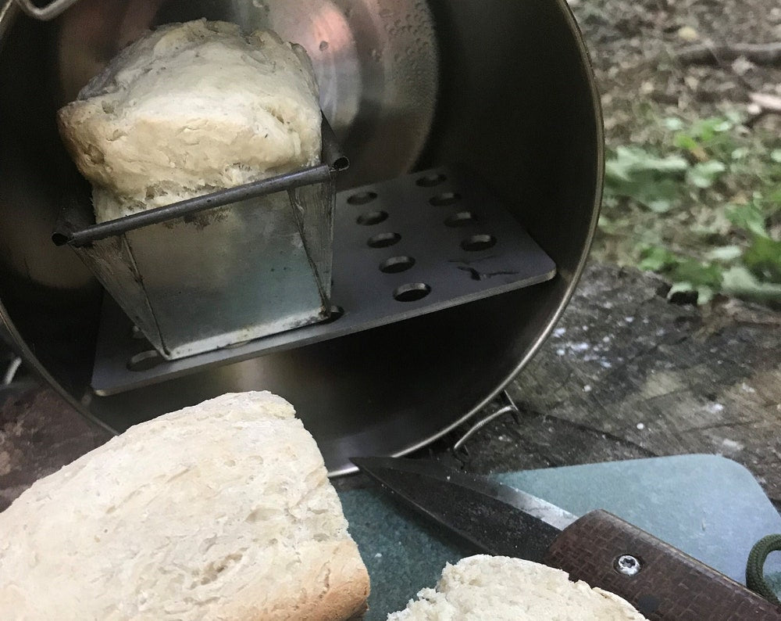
The perforated metal plate and the baked bread loaf @ x=191, y=116: which one is nearer to the camera?
the baked bread loaf
Tell me the distance between the camera and the metal loaf pan. I need it in inches.
11.1 inches
